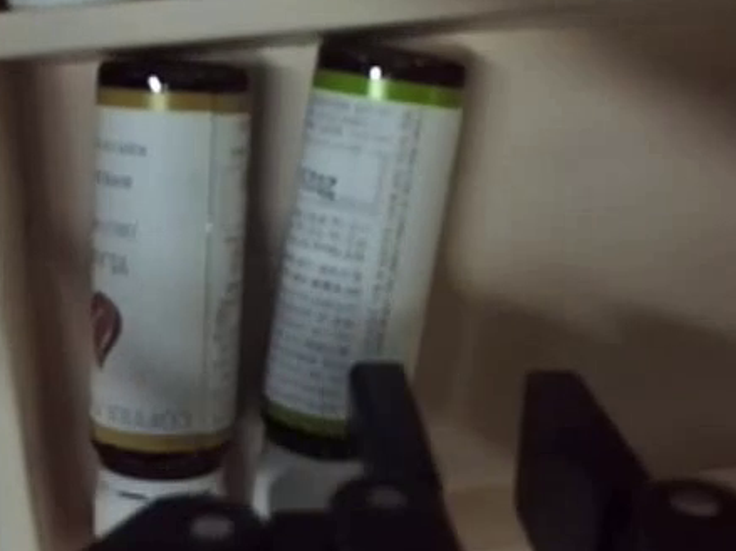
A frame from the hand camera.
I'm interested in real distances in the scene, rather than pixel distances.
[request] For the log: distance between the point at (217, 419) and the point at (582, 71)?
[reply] I'd say 0.084 m.
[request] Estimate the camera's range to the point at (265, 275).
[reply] Its depth is about 0.211 m.
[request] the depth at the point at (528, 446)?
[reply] I'd say 0.169 m.
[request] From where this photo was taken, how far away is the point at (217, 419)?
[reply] Roughly 0.198 m.
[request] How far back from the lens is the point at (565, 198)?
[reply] Roughly 0.215 m from the viewpoint.
